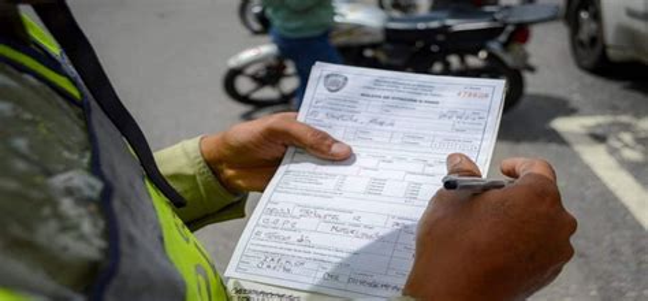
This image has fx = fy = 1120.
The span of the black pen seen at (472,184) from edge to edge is 1 cm.
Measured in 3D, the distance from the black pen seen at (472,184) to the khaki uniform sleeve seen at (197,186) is 33 cm.
